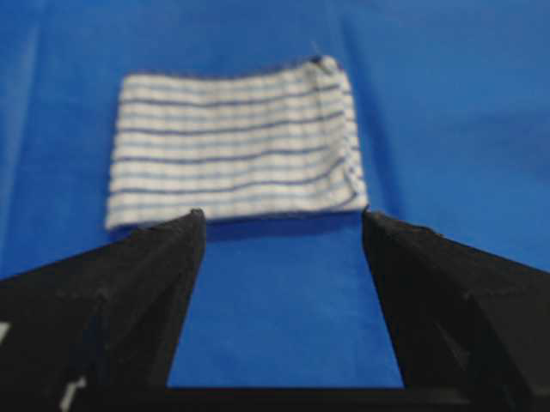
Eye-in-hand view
Seen from the camera, the surface at column 507, row 175 lies at a depth of 393 mm.
Measured point to point, the surface at column 100, row 227 and the surface at column 507, row 175 are 297 mm apart.
From the viewpoint of this photo, the surface at column 196, row 60 is 473 mm away.
Measured from the camera, the surface at column 408, row 57 is 457 mm away.
The distance from the camera to the surface at column 100, row 227 is 398 mm.
The surface at column 149, row 97 has a depth from the camera of 432 mm.
The surface at column 134, row 116 lies at roughly 423 mm from the camera.
The camera is separated from the surface at column 436, row 175 by 398 mm.
